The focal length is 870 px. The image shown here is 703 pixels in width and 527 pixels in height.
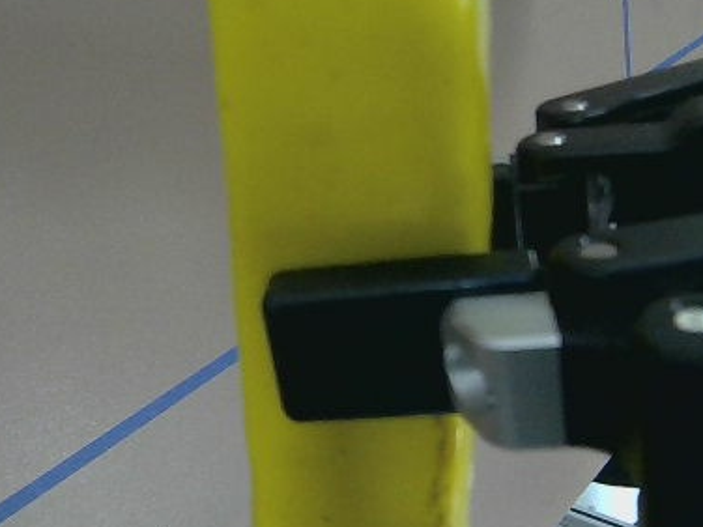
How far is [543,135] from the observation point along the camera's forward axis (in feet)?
0.49

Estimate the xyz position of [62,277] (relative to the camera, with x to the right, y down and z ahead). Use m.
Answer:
(-0.151, 0.008, 0.443)

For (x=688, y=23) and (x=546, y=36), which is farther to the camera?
(x=688, y=23)

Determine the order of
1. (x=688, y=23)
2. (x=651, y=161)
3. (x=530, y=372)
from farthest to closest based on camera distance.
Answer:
(x=688, y=23) > (x=651, y=161) > (x=530, y=372)

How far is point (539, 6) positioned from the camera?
30.27 inches

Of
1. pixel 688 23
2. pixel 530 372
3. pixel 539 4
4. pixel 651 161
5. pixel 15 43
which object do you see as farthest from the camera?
pixel 688 23

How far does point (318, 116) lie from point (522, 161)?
4.6 centimetres

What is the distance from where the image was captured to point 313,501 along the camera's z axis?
0.14 metres

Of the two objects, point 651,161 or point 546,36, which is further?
point 546,36

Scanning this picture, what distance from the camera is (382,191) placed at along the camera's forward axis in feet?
0.38

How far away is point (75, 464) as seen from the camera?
1.543ft

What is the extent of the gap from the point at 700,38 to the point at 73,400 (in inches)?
34.88

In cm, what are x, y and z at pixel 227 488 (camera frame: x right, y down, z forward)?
(-8.0, 14.5, 56.2)

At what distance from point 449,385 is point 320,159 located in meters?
0.03

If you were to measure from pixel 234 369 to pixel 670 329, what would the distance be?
47.6 centimetres

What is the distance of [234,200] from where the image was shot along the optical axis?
0.12 m

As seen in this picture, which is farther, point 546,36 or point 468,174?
point 546,36

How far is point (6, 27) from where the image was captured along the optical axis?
396 millimetres

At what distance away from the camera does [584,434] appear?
4.20 inches

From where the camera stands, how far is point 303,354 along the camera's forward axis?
4.62 inches

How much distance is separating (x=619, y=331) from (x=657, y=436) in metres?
0.01

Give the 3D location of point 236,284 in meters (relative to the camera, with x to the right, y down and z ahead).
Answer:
(-0.016, 0.003, 0.122)

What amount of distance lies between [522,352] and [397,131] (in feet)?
0.10
